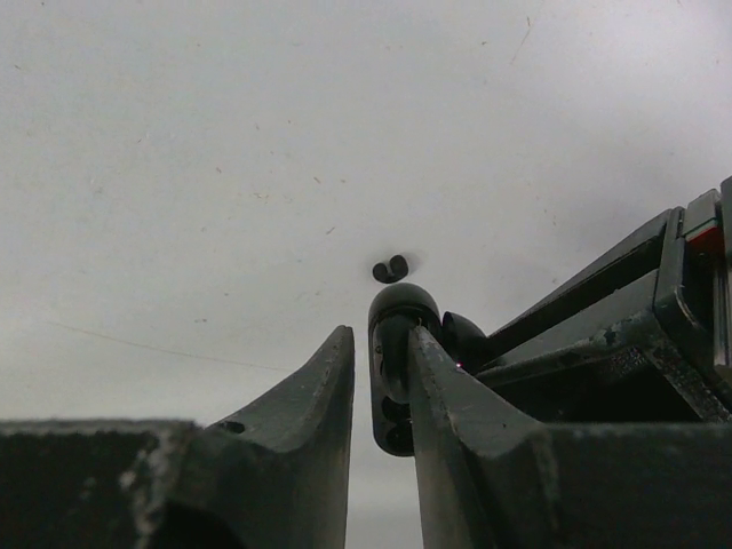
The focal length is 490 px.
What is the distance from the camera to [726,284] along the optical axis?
87 millimetres

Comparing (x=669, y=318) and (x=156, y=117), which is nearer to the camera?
(x=669, y=318)

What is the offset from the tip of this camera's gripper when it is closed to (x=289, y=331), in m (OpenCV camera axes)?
(-0.062, 0.025, 0.225)

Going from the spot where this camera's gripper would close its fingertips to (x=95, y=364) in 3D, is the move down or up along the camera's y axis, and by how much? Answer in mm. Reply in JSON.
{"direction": "down", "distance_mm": 44}

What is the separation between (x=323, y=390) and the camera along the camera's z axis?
92 mm

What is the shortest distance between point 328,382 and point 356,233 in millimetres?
264

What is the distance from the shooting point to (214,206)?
0.318 meters

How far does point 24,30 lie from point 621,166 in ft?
1.350

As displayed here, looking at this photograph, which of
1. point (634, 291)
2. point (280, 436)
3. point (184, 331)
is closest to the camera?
point (280, 436)

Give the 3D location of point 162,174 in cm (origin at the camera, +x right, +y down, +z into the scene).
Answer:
(-12.2, -6.0, 30.0)

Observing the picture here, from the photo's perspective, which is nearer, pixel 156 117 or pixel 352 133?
pixel 156 117

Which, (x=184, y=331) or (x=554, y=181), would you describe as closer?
(x=184, y=331)

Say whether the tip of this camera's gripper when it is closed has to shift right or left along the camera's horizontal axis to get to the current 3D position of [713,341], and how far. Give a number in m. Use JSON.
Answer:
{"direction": "right", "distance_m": 0.052}

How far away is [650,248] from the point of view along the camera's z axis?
11.8cm

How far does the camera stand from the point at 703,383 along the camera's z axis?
0.260 ft

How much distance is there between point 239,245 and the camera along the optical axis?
13.15 inches

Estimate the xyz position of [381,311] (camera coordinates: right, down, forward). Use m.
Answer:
(0.005, 0.012, 0.153)

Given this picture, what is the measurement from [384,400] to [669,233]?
0.097 metres

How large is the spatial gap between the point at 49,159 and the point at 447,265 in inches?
10.73

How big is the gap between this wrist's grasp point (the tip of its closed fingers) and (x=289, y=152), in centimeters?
20.0

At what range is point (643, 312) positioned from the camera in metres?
0.084

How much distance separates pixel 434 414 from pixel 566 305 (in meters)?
0.072

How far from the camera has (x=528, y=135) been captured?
36.1 centimetres

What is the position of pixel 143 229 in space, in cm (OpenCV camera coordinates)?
(-13.9, -2.8, 31.1)

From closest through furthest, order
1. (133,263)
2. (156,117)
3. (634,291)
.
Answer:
1. (634,291)
2. (156,117)
3. (133,263)

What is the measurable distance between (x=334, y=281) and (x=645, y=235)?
26.1 centimetres

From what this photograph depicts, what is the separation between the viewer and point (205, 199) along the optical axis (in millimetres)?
314
